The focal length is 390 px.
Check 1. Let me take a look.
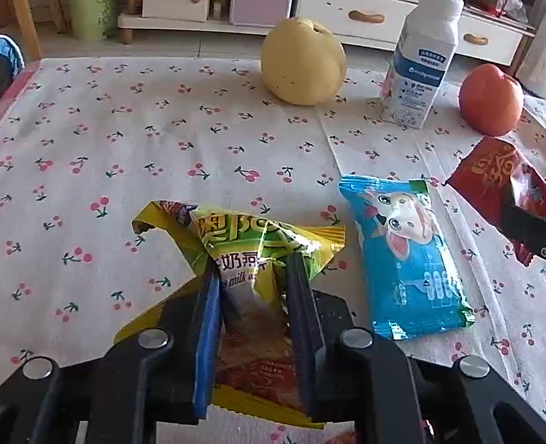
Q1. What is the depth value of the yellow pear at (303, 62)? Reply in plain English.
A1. Close to 309 millimeters.

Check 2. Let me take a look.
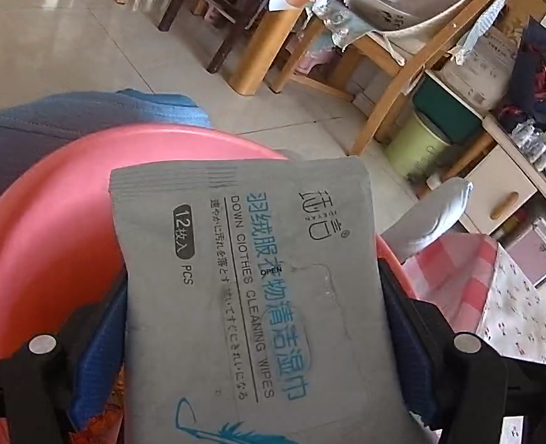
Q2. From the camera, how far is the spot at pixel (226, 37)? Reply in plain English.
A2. Roughly 1256 millimeters.

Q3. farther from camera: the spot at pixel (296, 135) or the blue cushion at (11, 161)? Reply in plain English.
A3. The spot at pixel (296, 135) is the more distant one.

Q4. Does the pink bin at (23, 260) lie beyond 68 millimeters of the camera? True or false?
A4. True.

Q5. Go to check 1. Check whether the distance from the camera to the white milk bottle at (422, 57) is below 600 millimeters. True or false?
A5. True.

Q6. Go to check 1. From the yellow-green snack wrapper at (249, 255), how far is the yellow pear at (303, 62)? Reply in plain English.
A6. My estimate is 245 millimeters.

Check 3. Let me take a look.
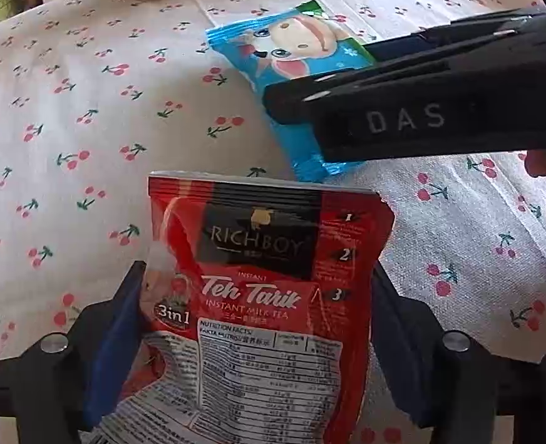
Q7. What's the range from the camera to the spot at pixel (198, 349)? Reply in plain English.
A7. It's roughly 100 millimeters from the lens.

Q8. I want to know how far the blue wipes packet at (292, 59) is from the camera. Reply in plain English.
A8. Around 173 millimeters.

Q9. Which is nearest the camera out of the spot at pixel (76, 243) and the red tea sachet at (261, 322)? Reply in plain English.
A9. The red tea sachet at (261, 322) is nearer.

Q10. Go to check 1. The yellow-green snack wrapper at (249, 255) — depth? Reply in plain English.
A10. It's about 115 millimeters away.

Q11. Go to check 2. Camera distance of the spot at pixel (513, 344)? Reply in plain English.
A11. Roughly 333 millimeters from the viewpoint.

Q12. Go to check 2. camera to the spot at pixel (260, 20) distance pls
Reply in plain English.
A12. Somewhere near 1227 millimeters.

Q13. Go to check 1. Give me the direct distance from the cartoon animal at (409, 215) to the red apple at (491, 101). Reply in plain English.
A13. The distance is about 213 millimeters.

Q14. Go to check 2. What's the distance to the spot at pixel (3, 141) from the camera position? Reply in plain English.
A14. 170 millimeters.

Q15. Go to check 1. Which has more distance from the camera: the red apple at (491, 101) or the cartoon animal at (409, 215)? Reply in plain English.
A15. Looks like the red apple.

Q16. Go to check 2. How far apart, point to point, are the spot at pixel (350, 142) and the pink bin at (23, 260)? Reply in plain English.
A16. The distance is about 1516 millimeters.

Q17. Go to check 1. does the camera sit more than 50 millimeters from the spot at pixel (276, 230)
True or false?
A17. True.

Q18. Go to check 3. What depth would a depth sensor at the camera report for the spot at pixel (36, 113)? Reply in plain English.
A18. Somewhere near 193 millimeters.

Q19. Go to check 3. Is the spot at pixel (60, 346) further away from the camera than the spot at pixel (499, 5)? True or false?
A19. False.

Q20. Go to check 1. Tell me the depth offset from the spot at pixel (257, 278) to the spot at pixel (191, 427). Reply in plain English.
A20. The spot at pixel (191, 427) is 56 millimeters farther back.

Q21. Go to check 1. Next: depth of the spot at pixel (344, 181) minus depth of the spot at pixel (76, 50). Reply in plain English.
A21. -960 millimeters, approximately.

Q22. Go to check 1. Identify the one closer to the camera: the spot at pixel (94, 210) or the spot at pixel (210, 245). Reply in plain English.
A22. The spot at pixel (210, 245).

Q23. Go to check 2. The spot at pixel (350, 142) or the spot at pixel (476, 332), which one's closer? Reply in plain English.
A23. The closer one is the spot at pixel (476, 332).

